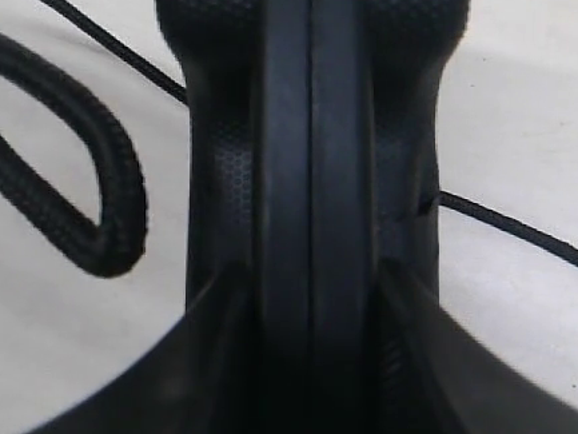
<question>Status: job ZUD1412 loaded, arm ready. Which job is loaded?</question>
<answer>The loaded job is ZUD1412.</answer>
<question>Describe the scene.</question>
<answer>A dark gripper is seen close up over a black object with a patterned, textured surface. Black cord runs out on both sides, and a thicker black loop sits at the left. The surface behind is pale and mostly plain.</answer>
<question>Could you estimate how far the spot at column 398, row 23 is from the camera? No need to be exact. Say it as you would aloud.</question>
<answer>Eleven centimetres</answer>
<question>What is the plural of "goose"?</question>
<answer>The plural of "goose" is "geese".</answer>
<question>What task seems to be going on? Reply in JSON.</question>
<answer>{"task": "gripping or reaching for a dark object on a pale surface"}</answer>
<question>How far away does point column 151, row 66 sit from the point where this was shot? No need to be exact. Say it as you would aloud.</question>
<answer>Thirty-five centimetres</answer>
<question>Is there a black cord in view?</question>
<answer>Yes, there is.</answer>
